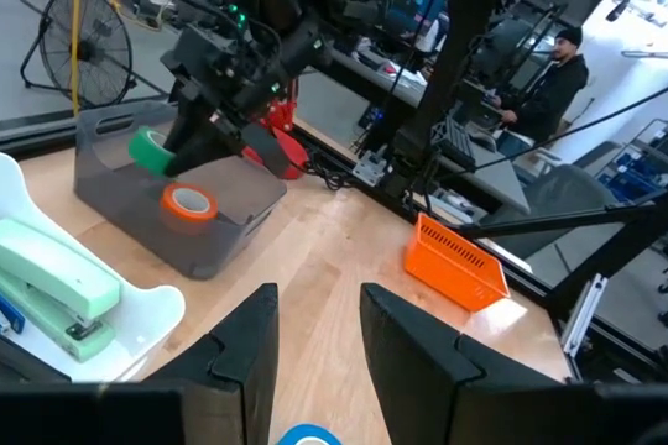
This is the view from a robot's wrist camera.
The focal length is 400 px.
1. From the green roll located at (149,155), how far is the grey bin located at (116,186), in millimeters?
45 millimeters
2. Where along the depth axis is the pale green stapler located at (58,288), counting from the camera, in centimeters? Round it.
26 centimeters
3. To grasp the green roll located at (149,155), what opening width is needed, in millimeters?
41 millimeters
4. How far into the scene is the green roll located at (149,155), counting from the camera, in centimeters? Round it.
40 centimeters
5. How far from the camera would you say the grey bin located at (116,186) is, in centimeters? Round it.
38 centimeters
